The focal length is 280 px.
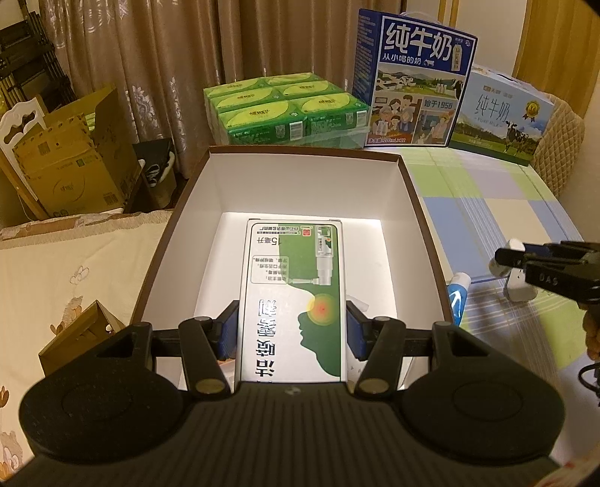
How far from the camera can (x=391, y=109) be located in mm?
477

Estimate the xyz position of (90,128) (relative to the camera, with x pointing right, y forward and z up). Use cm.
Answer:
(-63.7, 66.2, 34.3)

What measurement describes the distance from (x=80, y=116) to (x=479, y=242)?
41.55 inches

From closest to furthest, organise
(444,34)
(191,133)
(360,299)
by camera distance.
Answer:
(360,299) < (444,34) < (191,133)

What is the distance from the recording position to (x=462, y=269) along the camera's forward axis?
0.353 meters

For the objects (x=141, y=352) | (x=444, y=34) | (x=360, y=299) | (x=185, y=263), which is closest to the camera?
(x=141, y=352)

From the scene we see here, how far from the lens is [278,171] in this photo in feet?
1.160

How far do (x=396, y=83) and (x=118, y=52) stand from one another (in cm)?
139.8

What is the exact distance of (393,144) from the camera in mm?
541

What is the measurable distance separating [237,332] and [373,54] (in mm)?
474

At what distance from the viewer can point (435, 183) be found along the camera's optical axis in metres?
0.473

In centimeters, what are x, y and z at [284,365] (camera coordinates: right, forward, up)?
(-0.4, 11.8, -5.8)

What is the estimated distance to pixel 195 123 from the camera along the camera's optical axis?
1425 mm

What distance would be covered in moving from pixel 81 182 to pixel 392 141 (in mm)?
978

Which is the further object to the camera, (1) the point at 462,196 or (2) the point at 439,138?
(2) the point at 439,138

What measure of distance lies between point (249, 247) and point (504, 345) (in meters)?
0.356

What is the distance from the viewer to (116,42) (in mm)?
946

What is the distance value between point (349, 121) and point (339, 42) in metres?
0.995

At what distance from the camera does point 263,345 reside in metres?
0.122

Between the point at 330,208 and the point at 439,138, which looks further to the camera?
the point at 439,138

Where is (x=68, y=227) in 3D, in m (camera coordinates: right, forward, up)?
(-0.814, 0.773, 0.034)

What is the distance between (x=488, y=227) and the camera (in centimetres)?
40.3

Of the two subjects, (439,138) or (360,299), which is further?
(439,138)
